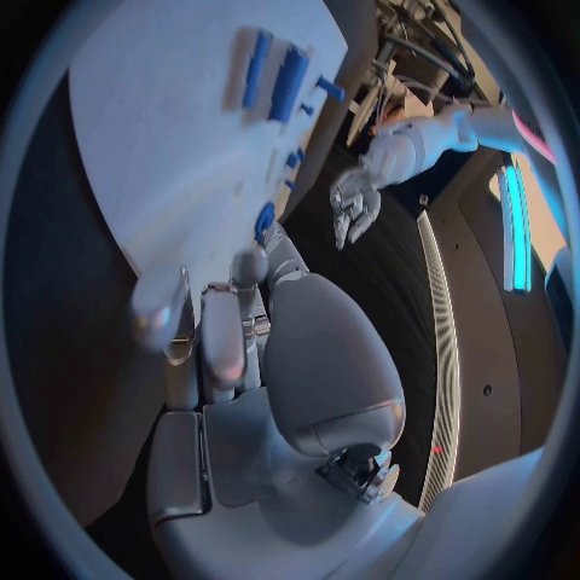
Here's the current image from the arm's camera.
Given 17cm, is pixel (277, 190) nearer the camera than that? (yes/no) No
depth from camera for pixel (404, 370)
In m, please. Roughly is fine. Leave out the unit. 0.98
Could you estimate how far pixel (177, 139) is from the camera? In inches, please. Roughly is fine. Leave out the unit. 3
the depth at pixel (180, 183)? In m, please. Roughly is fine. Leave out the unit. 0.10
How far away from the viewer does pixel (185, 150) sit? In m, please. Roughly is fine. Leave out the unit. 0.09
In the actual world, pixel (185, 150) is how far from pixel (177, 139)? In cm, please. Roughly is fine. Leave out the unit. 1
